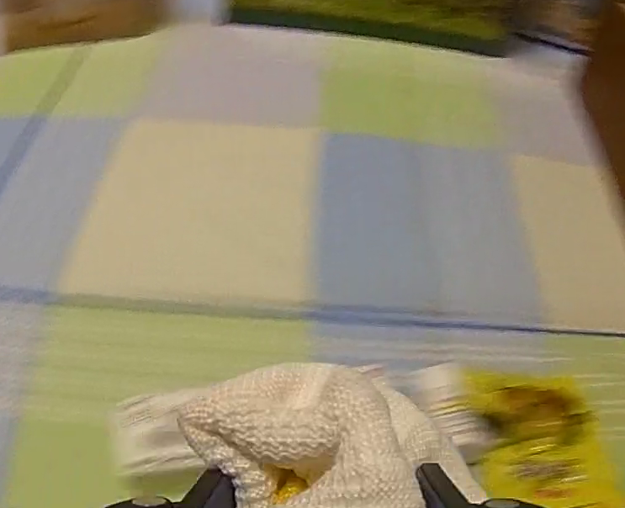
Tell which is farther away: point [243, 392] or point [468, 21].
Point [468, 21], I'd say.
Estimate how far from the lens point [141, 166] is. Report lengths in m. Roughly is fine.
Somewhere near 0.42 meters.
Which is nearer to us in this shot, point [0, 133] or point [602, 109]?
Point [0, 133] is closest.
